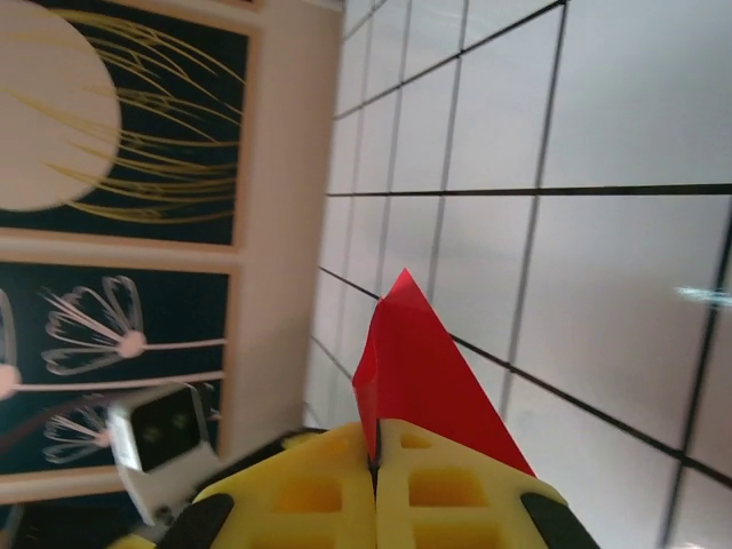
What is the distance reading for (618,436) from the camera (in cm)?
19.3

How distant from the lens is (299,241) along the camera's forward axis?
0.72 m

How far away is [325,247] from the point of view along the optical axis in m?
0.62

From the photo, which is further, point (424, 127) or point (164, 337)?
point (164, 337)

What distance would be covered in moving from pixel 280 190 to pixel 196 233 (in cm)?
14.2

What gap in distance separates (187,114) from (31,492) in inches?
23.08

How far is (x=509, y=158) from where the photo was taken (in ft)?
0.88

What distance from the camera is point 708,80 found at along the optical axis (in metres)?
0.17

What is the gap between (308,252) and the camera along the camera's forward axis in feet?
2.34

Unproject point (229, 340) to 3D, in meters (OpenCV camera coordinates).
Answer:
(-0.214, 0.096, 0.710)

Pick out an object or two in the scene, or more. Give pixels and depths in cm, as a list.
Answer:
- red paper [427, 364]: 12.9 cm

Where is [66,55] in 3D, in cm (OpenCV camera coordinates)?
(-38.6, -29.0, 57.9)

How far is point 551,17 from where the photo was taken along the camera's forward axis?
242mm

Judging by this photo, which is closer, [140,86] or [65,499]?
[140,86]

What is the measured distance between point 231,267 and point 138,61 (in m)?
0.31

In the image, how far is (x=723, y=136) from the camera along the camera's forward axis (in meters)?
0.16

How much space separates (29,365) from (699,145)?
2.497 ft

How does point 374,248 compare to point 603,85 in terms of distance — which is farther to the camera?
point 374,248
